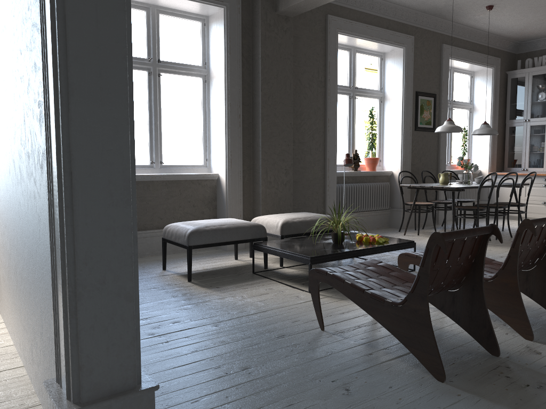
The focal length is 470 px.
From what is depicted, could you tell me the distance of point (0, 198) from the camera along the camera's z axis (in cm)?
283

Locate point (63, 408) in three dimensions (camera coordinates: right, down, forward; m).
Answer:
(-0.68, 0.61, 1.40)

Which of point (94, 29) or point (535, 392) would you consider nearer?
point (94, 29)

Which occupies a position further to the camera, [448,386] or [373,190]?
[373,190]

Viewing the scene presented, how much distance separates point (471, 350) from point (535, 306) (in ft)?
3.64

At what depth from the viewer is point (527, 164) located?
28.6 ft

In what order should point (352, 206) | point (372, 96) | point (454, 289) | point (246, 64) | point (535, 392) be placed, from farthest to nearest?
point (372, 96) → point (352, 206) → point (246, 64) → point (454, 289) → point (535, 392)

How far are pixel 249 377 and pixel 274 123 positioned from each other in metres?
3.77

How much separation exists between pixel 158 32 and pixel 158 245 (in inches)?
93.8

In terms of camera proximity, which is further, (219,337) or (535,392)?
(219,337)

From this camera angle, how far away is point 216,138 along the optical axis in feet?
18.4

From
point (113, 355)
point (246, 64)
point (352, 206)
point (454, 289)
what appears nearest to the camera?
point (113, 355)

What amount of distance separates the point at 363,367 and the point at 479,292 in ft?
2.55

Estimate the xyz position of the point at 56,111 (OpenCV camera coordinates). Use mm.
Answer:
(-690, -272, 1375)

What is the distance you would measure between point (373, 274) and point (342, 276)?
0.26m

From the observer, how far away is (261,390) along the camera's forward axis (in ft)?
7.08

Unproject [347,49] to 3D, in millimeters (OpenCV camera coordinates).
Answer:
(802, -2302, 7019)

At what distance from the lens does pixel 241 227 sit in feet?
14.4

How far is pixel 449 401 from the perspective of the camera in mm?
2059

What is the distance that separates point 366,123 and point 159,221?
8.23 meters

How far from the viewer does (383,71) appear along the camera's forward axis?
7.48m

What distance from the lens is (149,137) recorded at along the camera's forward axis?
5308 mm

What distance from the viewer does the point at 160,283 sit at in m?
4.04
